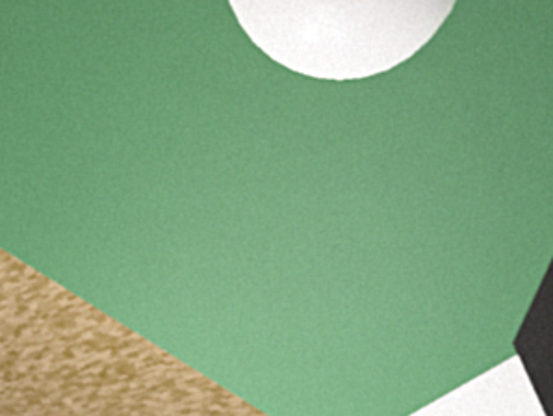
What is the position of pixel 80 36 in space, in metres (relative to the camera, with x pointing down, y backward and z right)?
(-0.070, -0.240, -0.080)

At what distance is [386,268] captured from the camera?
0.28m

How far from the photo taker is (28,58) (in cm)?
25.2

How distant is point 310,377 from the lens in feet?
1.11

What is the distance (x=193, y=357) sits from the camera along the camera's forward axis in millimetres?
352

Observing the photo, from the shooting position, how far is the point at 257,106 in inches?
9.56

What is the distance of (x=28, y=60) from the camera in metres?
0.25

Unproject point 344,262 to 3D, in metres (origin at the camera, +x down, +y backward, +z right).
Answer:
(0.025, -0.283, 0.031)

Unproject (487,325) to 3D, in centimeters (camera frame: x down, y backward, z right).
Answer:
(5.3, -28.8, 9.5)

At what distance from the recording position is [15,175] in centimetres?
29.6

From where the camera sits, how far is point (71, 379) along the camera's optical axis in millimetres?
1753

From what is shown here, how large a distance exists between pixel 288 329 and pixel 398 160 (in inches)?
4.66

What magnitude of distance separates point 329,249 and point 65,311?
4.675 ft

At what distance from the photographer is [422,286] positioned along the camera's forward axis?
28.2cm
